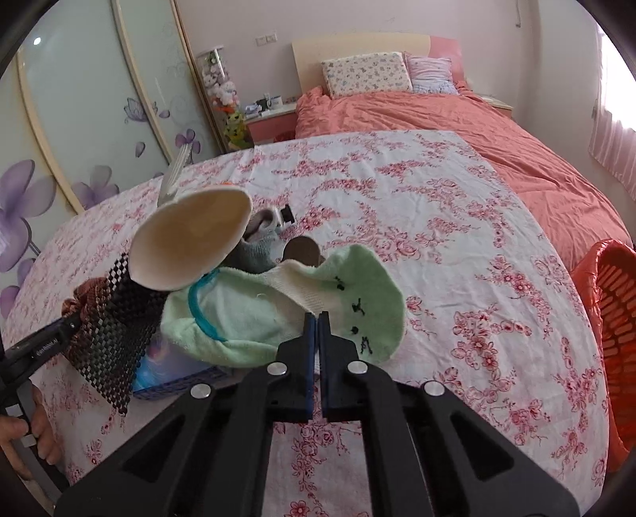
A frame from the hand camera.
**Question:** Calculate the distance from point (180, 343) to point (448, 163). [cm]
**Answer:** 31.3 cm

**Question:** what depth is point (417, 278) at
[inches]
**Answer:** 6.1 in

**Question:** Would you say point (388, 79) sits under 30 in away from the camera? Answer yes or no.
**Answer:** no

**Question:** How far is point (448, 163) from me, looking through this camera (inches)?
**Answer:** 9.8 in

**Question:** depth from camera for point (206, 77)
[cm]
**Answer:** 144.1 cm

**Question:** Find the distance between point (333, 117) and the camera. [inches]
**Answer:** 47.3 in

